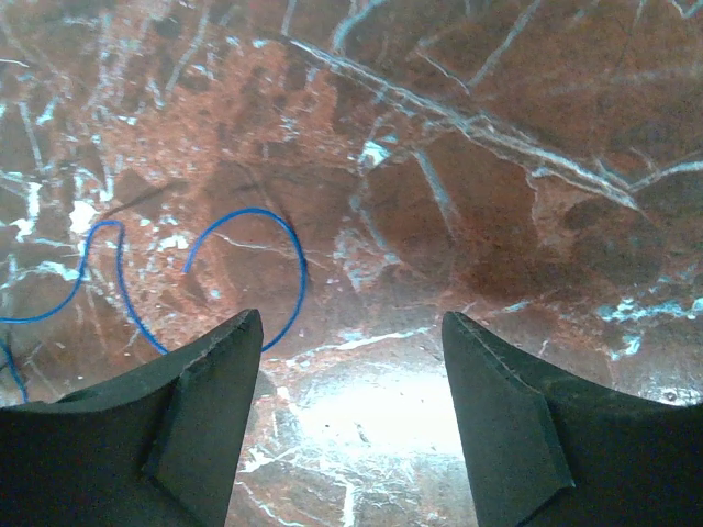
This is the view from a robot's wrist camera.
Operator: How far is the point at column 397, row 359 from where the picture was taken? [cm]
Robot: It's about 18.1 cm away.
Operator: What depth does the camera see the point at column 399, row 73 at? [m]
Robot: 0.157 m or so.
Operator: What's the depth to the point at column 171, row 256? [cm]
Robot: I'd say 21.6 cm.
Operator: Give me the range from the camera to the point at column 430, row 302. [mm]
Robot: Somewhere near 171 mm.
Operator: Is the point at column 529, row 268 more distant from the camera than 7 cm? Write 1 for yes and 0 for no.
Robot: 1
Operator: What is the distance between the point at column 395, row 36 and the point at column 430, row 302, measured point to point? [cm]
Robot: That's roughly 10.0 cm.
